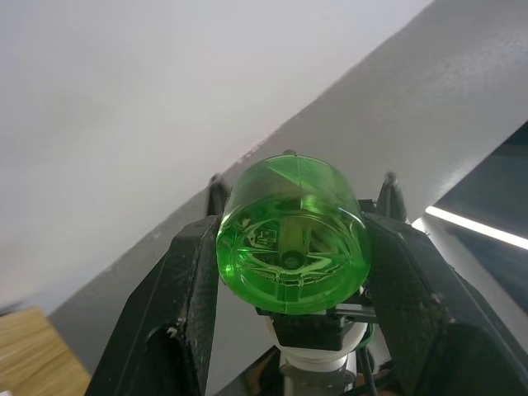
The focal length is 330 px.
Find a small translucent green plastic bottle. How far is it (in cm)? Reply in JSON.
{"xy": [292, 243], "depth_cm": 9.0}
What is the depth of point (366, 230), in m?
0.091
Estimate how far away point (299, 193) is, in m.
0.090
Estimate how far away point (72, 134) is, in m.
0.241
